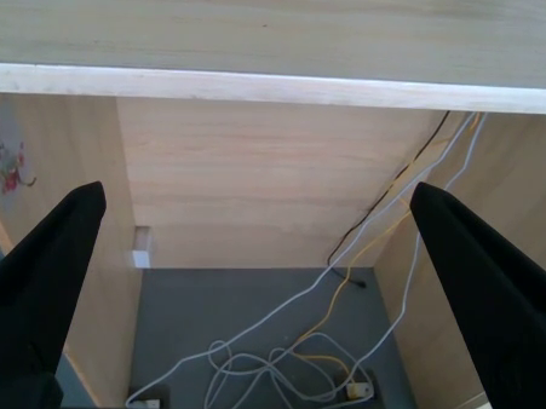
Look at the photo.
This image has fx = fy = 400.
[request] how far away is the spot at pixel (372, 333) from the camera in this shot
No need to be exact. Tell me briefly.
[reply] The spot at pixel (372, 333) appears at a camera distance of 122 cm.
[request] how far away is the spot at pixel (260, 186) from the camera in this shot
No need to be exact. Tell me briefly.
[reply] The spot at pixel (260, 186) appears at a camera distance of 103 cm.
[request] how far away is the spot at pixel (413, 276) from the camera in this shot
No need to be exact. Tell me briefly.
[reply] The spot at pixel (413, 276) appears at a camera distance of 114 cm.
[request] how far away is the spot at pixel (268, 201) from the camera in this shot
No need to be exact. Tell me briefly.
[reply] The spot at pixel (268, 201) appears at a camera distance of 107 cm.
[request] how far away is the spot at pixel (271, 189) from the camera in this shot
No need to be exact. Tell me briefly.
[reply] The spot at pixel (271, 189) appears at a camera distance of 104 cm.
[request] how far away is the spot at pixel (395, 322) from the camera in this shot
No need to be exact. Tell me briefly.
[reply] The spot at pixel (395, 322) appears at a camera distance of 123 cm.
